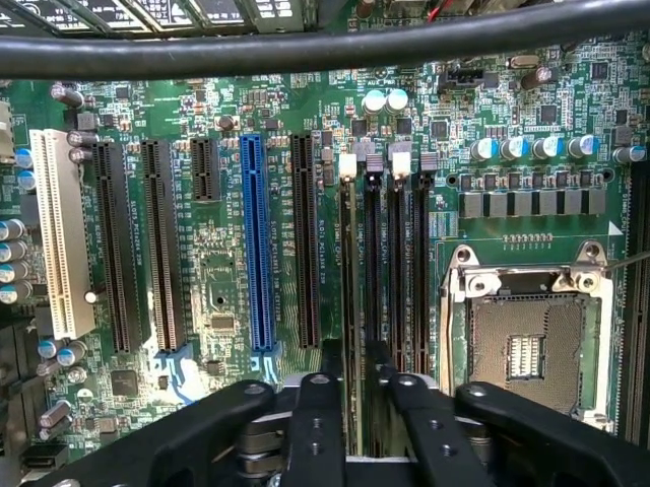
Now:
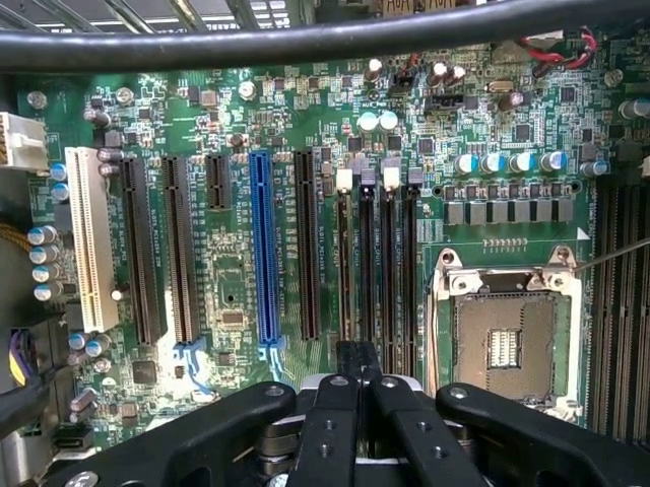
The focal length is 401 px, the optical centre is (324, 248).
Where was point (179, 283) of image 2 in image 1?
[161, 284]
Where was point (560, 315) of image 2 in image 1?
[588, 319]
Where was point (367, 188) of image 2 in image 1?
[373, 176]
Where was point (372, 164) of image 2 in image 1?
[378, 150]
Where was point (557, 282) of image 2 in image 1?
[586, 283]
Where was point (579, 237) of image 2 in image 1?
[610, 233]
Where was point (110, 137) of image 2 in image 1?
[83, 119]
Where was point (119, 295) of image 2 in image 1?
[94, 297]
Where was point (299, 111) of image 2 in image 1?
[296, 89]
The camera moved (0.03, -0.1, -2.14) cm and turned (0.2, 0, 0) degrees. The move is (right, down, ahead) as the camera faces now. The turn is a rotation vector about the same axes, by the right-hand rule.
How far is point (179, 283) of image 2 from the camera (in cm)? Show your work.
Match in image 1: (161, 284)
Lens distortion: small
Corrected for the turn = (161, 284) rotated by (-0.2, 0, 0) degrees = (161, 285)
Shift in x = 161 − 179 = -18 px
Pixels from centre = 161 − 324 = -163 px
Depth = (focal length × move right − pixels from centre × move ahead) / shift = (401 × 0.03 − (-163) × (-2.14)) / (-18) = (12.03 − 348.82) / (-18) = -336.79 / (-18) = 18.7 cm
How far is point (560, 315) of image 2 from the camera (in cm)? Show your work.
Match in image 1: (588, 319)
Lens distortion: small
Corrected for the turn = (588, 319) rotated by (-0.2, 0, 0) degrees = (588, 320)
Shift in x = 588 − 560 = 28 px
Pixels from centre = 588 − 324 = 264 px
Depth = (focal length × move right − pixels from centre × move ahead) / shift = (401 × 0.03 − 264 × (-2.14)) / 28 = (12.03 − (-564.96)) / 28 = 576.99 / 28 = 20.6 cm
